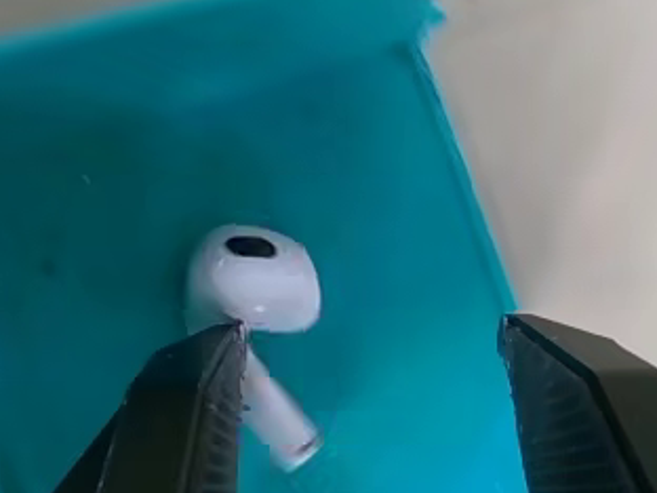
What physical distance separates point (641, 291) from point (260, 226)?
0.079 meters

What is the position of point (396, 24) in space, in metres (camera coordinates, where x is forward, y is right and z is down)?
(0.142, 0.012, -0.037)

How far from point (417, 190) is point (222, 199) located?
0.115 ft

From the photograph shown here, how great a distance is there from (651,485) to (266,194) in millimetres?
86

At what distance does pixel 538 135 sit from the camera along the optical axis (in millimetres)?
162

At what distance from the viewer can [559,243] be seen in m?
0.159

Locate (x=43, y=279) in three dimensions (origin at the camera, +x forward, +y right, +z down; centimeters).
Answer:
(12.2, -4.2, 0.5)

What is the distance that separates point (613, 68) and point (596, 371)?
0.113 metres

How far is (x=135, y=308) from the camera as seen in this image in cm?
12.6

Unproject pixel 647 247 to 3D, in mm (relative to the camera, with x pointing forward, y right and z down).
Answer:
(167, 64, 0)

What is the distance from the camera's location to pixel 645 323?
163mm

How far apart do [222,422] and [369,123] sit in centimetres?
7.9

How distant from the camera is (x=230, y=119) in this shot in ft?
0.454

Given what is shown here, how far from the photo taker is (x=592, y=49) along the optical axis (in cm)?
17.0

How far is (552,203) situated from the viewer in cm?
16.0

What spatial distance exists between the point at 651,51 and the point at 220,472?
141mm

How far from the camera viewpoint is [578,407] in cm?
7.5

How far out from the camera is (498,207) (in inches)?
6.11
